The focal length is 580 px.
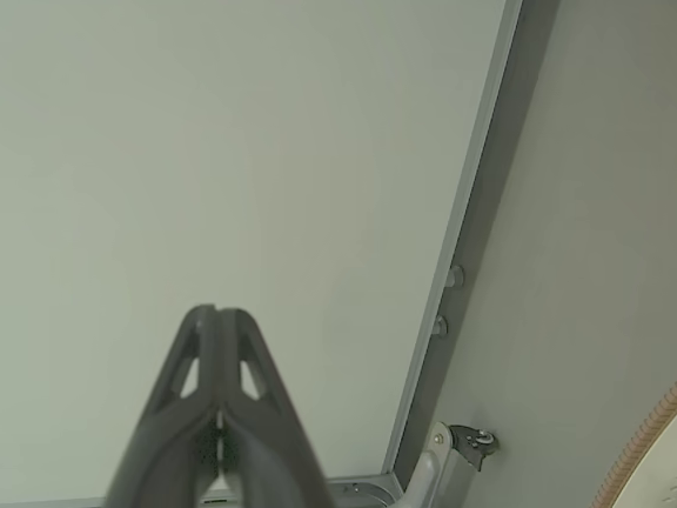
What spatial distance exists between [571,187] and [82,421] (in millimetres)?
727

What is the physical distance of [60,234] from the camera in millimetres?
671

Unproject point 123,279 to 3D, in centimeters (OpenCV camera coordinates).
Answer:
(-28.1, 3.3, 72.7)

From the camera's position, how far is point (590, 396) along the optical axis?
716 mm

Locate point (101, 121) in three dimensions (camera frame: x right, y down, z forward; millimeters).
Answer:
(-269, -154, 628)

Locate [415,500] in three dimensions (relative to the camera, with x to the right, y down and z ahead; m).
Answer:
(0.113, 0.373, 0.909)

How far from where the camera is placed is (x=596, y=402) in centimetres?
71.0

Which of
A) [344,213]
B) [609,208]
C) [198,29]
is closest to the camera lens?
[198,29]

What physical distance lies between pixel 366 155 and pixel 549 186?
0.22 m

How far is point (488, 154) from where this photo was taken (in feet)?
2.92

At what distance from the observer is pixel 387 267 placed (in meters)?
0.84

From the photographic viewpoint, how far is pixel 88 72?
0.60 meters

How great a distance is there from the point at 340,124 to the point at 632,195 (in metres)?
0.31

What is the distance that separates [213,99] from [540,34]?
41.5cm

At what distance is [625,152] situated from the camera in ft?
2.20

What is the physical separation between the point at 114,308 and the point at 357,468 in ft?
1.78

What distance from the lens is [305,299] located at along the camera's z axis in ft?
2.72

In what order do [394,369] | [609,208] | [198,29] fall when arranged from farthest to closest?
[394,369], [609,208], [198,29]

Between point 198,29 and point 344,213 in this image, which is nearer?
point 198,29

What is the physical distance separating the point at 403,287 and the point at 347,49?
34.6 cm

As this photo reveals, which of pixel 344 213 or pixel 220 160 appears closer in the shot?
pixel 220 160

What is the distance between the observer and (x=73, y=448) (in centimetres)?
82.9

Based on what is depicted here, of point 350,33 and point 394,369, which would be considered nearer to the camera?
point 350,33
